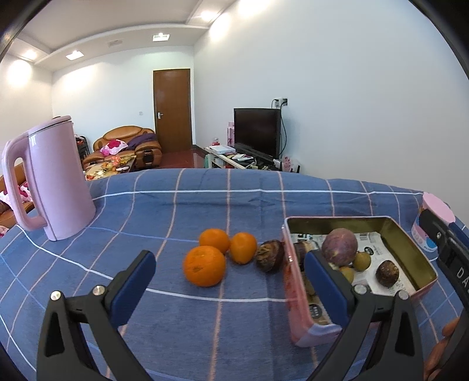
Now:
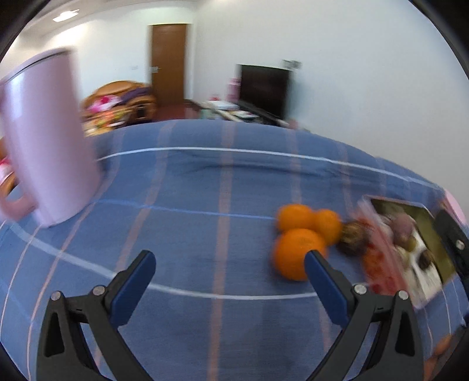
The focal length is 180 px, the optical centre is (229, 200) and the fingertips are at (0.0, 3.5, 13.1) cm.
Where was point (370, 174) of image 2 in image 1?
[314, 197]
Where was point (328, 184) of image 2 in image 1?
[260, 212]
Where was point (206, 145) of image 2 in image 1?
[162, 189]
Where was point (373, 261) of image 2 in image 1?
[286, 276]
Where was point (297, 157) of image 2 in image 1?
[232, 192]
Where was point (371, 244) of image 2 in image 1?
[286, 260]
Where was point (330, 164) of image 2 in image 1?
[265, 194]
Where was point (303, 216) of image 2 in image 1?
[216, 238]
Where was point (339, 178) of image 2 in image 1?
[278, 205]
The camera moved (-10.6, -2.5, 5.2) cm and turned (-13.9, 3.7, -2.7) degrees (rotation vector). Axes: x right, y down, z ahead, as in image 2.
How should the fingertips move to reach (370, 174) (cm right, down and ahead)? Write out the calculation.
Match in image 1: (314, 197)
Lens distortion: too large to triangulate
Estimated depth ~ 23.0 cm
Right of the camera ~ 23.7 cm
Down from the camera ~ -4.3 cm
From the fingertips = (right, down, depth) - fingertips = (23.7, -4.3, 23.0) - (0.0, 3.5, 13.1) = (23.7, -7.8, 9.9) cm
Between the fingers? no
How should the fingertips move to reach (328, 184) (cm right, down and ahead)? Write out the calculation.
Match in image 1: (260, 212)
Lens distortion: too large to triangulate
Estimated depth ~ 22.7 cm
Right of the camera ~ 14.1 cm
Down from the camera ~ -2.2 cm
From the fingertips = (right, down, depth) - fingertips = (14.1, -2.2, 22.7) - (0.0, 3.5, 13.1) = (14.1, -5.7, 9.6) cm
Between the fingers? no
